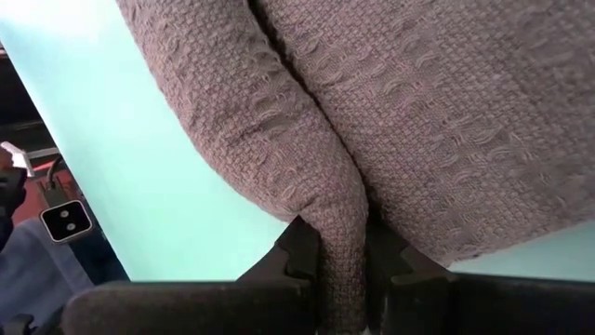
Say whether the surface at [316, 163] is located less than 4 cm from the camera that shot this. no
nearer the camera? the surface at [299, 269] or the surface at [363, 146] The surface at [299, 269] is closer.
Report the depth value at the surface at [370, 96]. I need it in cm. The surface at [370, 96] sits about 9.5 cm away.
Tell me how far into the scene the surface at [311, 132] sits, measured from the camera. I need it in cm. Roughly 9.8 cm from the viewpoint.
distance from camera to the surface at [323, 272]? I need it in cm. About 8.3 cm from the camera.
Estimate the distance that separates the surface at [363, 146] and the surface at [271, 270]. I need it in cm. Roughly 5.5 cm in a straight line.
Distance from the surface at [316, 163] to the surface at [299, 269]? I need it in cm. That's roughly 3.7 cm.
